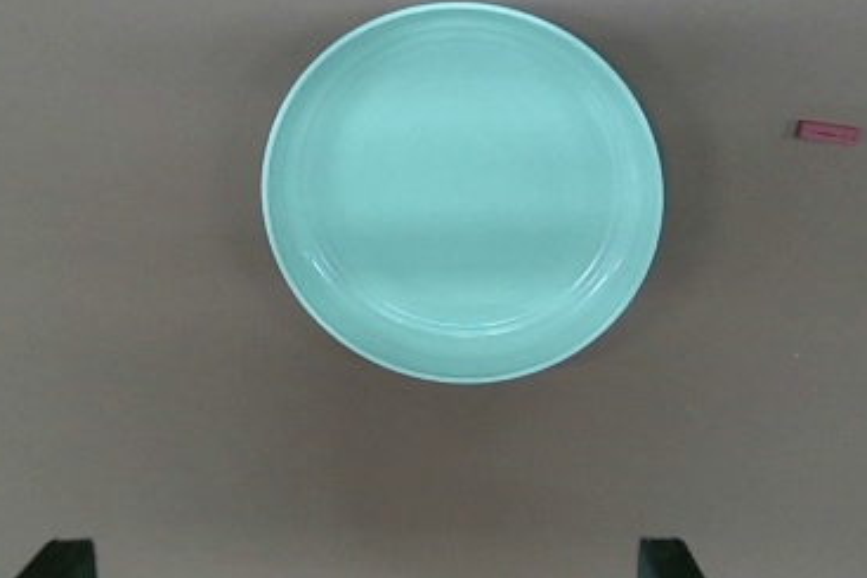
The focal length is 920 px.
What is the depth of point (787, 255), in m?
0.469
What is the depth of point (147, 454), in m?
0.543
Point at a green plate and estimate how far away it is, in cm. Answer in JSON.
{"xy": [464, 168], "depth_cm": 46.5}
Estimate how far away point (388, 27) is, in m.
0.432
